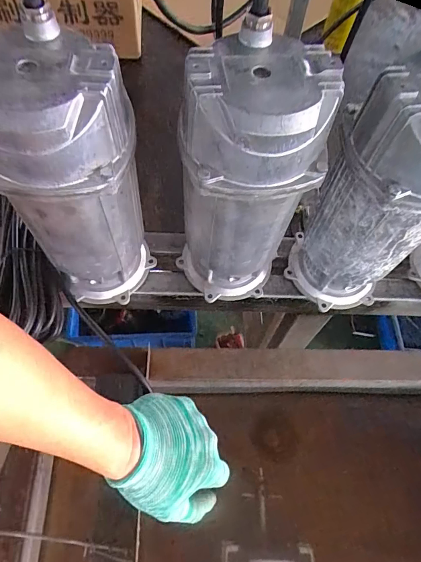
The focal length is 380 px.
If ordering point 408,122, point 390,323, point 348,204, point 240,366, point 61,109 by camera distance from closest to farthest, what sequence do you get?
1. point 61,109
2. point 408,122
3. point 348,204
4. point 240,366
5. point 390,323

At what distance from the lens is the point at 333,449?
545 millimetres

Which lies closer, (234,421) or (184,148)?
(184,148)

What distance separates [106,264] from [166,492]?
239 mm

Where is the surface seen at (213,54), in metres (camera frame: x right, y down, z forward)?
(0.003, -0.178, 0.297)

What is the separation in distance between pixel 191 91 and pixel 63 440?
0.274 m

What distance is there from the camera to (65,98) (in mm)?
263

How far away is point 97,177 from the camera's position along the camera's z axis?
1.000 ft

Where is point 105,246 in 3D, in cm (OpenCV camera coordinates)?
(-11.0, -3.6, 40.0)

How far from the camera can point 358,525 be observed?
0.508 meters

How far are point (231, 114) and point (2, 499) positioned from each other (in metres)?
0.438

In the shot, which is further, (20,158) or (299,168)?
(299,168)

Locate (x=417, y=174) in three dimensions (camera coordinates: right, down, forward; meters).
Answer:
(0.168, -0.086, 0.309)

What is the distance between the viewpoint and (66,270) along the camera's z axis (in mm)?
445

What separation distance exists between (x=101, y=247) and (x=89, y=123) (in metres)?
0.150

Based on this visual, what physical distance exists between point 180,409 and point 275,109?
291mm

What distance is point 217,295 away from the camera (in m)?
0.517

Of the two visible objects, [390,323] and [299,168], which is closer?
[299,168]

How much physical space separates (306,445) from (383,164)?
0.408 meters

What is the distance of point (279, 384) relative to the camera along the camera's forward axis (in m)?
0.495

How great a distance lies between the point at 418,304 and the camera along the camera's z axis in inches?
22.04

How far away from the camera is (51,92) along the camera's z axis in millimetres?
261

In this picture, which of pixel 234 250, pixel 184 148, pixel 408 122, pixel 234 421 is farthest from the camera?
pixel 234 421
